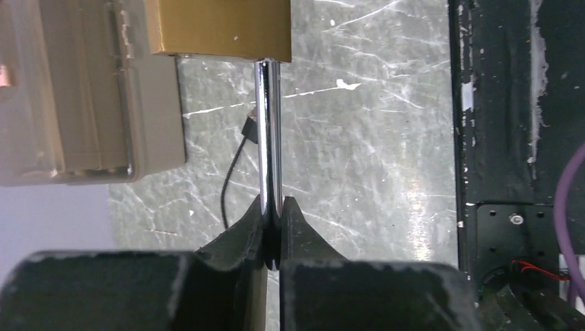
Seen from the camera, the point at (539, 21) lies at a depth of 286 millimeters.
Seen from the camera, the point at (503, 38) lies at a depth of 302 millimeters.
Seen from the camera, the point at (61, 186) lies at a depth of 612 millimeters.
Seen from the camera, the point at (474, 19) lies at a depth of 313 millimeters.
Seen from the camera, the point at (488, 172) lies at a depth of 322 millimeters.
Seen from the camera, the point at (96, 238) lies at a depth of 666 millimeters.
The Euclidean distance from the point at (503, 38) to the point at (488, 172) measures 139 millimeters.
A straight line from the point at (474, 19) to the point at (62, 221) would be 779 millimeters long.
